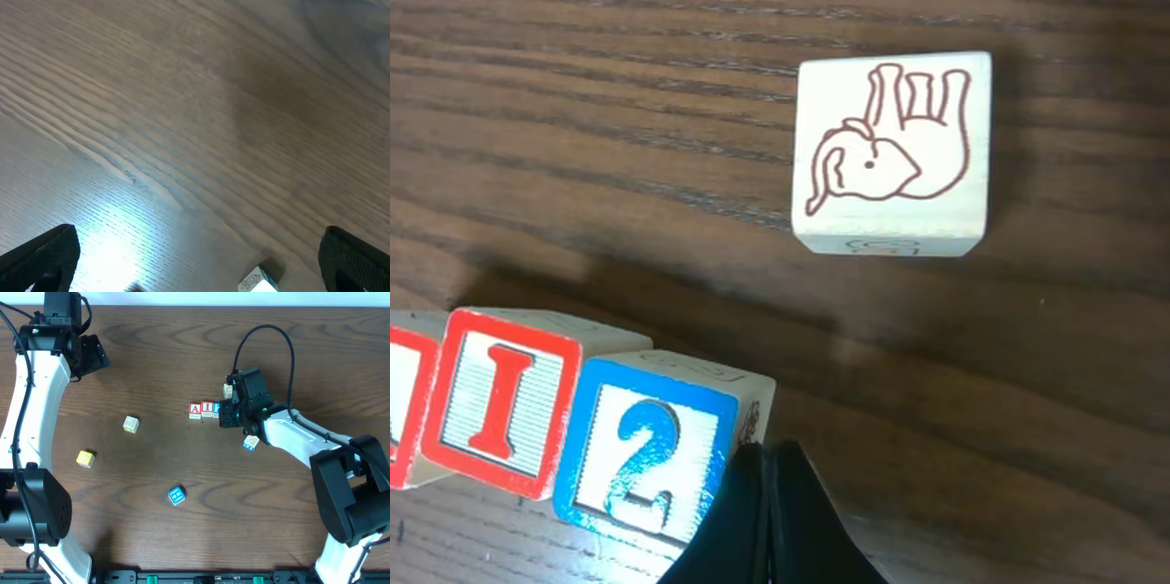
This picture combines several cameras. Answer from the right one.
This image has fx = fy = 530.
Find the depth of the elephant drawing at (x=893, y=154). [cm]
It's roughly 8.3 cm from the lens.
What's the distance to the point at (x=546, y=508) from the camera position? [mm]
124 mm from the camera.
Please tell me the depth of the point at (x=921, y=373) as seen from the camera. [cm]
Close to 10.9 cm.
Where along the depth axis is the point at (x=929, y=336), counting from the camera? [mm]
I'd estimate 109 mm.
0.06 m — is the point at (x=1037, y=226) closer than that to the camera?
no
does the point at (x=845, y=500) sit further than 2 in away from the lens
yes
